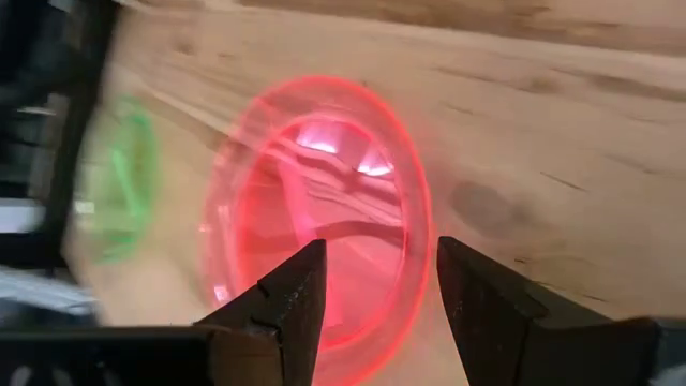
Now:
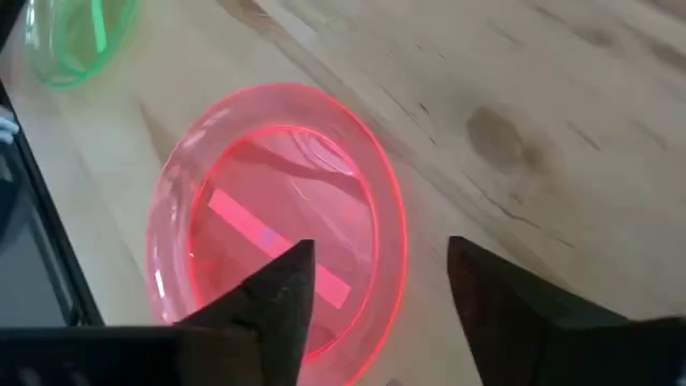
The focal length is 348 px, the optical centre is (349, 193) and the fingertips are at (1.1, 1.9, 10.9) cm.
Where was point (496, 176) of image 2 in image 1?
[495, 242]
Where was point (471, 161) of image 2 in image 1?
[469, 235]
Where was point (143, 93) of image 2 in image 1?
[174, 241]
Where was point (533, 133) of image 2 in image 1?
[514, 191]
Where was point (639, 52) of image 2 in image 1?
[581, 87]
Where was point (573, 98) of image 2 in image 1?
[539, 147]
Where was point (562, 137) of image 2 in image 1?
[543, 187]
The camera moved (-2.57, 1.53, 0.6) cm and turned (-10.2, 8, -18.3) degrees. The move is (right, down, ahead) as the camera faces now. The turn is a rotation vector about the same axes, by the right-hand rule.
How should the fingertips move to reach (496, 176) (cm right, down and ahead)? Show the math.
Same point in image 1: (495, 242)
Lens distortion: small
Without the rotation = (495, 242) rotated by (10.2, -8, 18.3) degrees = (428, 213)
Shift in x = 428 - 496 = -68 px
Pixels from centre = 428 - 349 = 79 px
Depth = (focal length · move right - pixels from centre · move ahead) / shift = (348 · (-2.57) - 79 · 0.6) / (-68) = (-894.36 - 47.4) / (-68) = -941.76 / (-68) = 13.8 cm
Right of the camera = (x - centre x) · depth / focal length = (496 - 349) · 13.8 / 348 = 5.8 cm
Down from the camera = (y - centre y) · depth / focal length = (176 - 193) · 13.8 / 348 = -0.7 cm
Offset = (right, down, depth) - fingertips = (5.8, -0.7, 13.8) - (1.1, 1.9, 10.9) = (4.7, -2.6, 2.9) cm
Between the fingers? no
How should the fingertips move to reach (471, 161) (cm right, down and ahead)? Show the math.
Same point in image 1: (469, 235)
Lens distortion: small
Without the rotation = (469, 235) rotated by (10.2, -8, 18.3) degrees = (408, 200)
Shift in x = 408 - 471 = -63 px
Pixels from centre = 408 - 349 = 59 px
Depth = (focal length · move right - pixels from centre · move ahead) / shift = (348 · (-2.57) - 59 · 0.6) / (-63) = (-894.36 - 35.4) / (-63) = -929.76 / (-63) = 14.8 cm
Right of the camera = (x - centre x) · depth / focal length = (471 - 349) · 14.8 / 348 = 5.2 cm
Down from the camera = (y - centre y) · depth / focal length = (161 - 193) · 14.8 / 348 = -1.4 cm
Offset = (right, down, depth) - fingertips = (5.2, -1.4, 14.8) - (1.1, 1.9, 10.9) = (4.1, -3.3, 3.9) cm
Between the fingers? no
